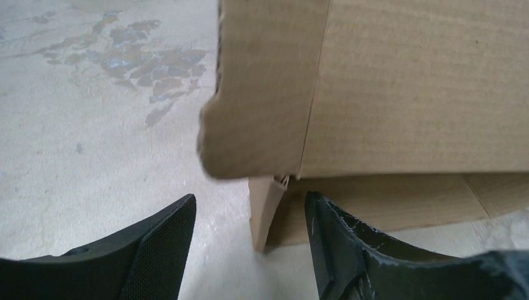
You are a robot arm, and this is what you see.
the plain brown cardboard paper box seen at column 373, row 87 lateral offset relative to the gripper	right by 4cm
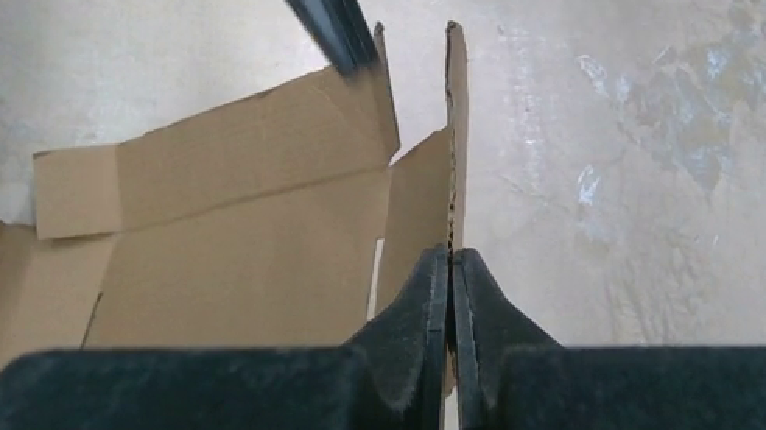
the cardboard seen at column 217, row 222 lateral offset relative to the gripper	left by 13cm
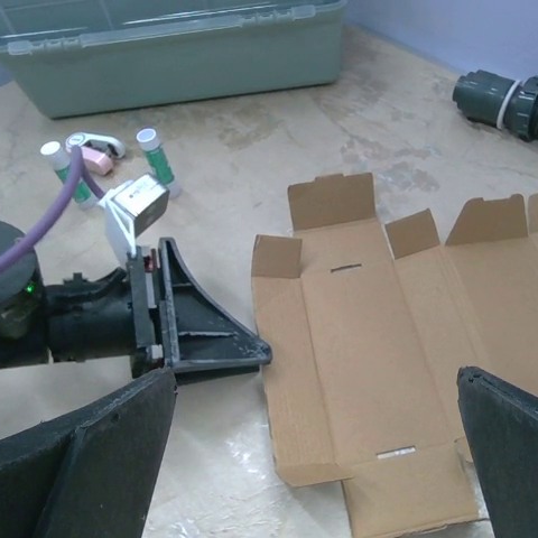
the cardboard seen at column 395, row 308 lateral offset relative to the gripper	right by 7cm
